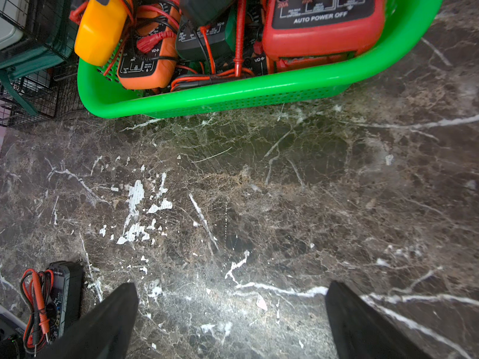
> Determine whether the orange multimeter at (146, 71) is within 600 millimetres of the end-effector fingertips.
yes
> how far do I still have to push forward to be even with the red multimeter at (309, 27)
0.120 metres
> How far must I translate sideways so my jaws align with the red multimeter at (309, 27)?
0.058 metres right
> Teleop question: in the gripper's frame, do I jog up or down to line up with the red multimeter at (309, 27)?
up
